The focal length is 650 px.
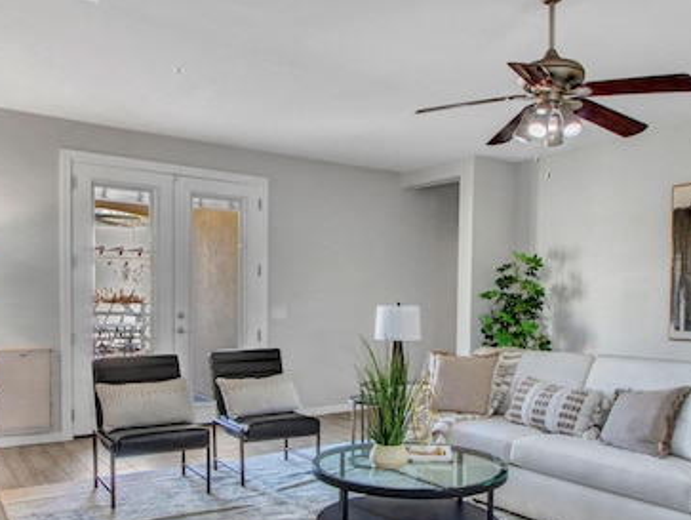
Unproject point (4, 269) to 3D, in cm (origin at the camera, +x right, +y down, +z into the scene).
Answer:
(-275, 10, 536)

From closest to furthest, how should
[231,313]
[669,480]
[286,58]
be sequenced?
[669,480] → [286,58] → [231,313]

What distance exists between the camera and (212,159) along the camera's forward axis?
253 inches

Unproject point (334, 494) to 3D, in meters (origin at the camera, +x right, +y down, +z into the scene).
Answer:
(-0.07, 1.49, 4.00)

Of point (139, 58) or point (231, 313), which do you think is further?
point (231, 313)

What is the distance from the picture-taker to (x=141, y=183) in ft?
19.7

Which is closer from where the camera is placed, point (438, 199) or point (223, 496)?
point (223, 496)

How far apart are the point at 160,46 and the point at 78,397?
313 cm

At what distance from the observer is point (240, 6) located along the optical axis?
345 centimetres

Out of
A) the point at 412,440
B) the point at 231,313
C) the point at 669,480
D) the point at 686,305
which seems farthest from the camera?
the point at 231,313

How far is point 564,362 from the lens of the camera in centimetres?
417

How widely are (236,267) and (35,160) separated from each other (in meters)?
1.97

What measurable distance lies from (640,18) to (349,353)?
15.3 ft

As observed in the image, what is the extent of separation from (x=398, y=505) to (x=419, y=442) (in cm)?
37

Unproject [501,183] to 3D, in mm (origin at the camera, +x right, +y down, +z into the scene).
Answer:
(1669, -792, 6943)

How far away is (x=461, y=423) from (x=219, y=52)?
275 cm

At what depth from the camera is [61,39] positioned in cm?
392

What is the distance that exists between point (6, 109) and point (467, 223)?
14.0ft

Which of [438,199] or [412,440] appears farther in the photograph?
[438,199]

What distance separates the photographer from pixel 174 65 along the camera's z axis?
14.1ft

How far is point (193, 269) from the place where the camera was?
6.23 meters

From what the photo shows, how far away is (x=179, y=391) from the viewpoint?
4.31 metres

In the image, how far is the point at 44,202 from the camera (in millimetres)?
5553
